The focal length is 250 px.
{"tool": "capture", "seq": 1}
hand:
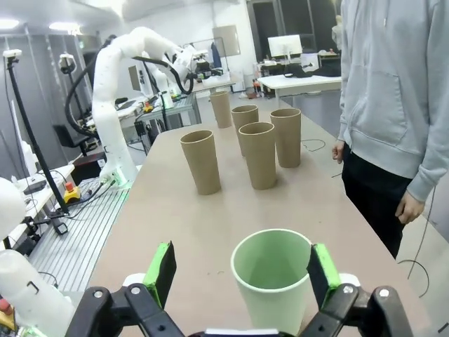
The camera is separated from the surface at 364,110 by 61.9 centimetres.
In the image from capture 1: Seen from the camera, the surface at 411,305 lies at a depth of 28.2 centimetres.
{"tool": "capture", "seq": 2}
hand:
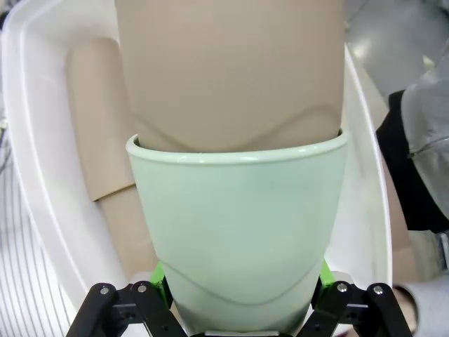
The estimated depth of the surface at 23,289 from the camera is 32.1 centimetres.
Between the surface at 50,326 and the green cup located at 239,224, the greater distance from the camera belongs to the surface at 50,326.
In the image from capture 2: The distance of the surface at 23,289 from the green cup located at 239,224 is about 49.4 centimetres.
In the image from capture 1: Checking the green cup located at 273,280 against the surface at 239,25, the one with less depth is the green cup located at 273,280.
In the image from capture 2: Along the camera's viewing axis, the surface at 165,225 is 7.0 centimetres out.
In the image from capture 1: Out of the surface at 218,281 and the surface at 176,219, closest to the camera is the surface at 218,281.
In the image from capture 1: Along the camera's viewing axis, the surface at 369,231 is 44.9 centimetres out.
